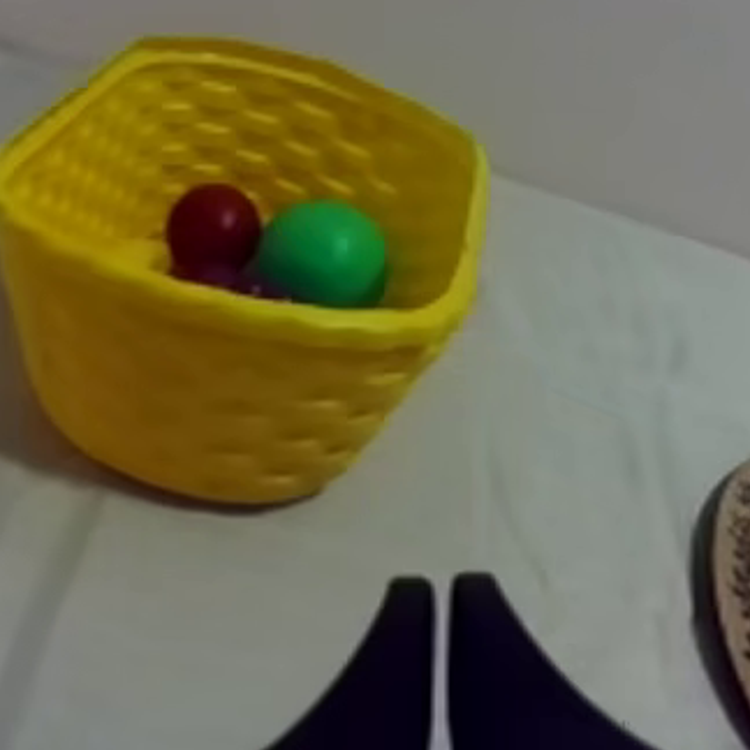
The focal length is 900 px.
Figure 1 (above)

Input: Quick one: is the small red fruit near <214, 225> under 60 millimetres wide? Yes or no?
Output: Yes.
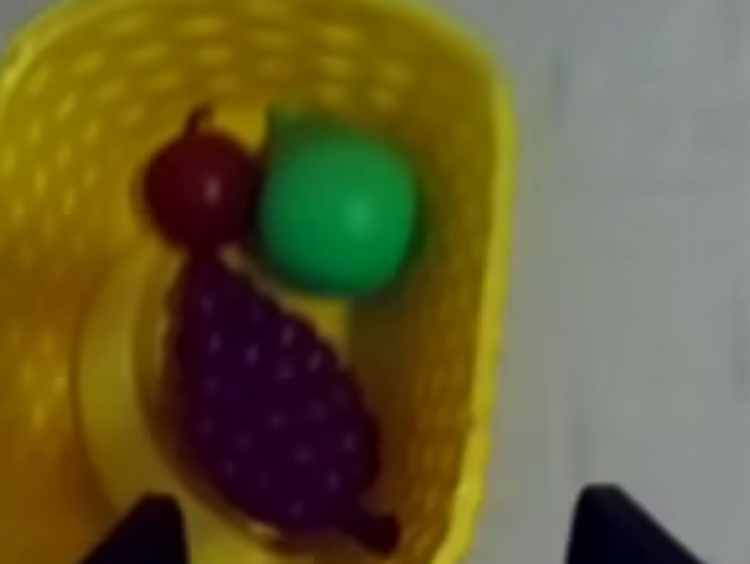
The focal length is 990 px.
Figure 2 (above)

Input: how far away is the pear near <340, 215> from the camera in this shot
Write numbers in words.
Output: Three hundred eighty millimetres.
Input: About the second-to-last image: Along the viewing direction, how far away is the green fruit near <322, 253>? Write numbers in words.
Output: Four hundred twelve millimetres.
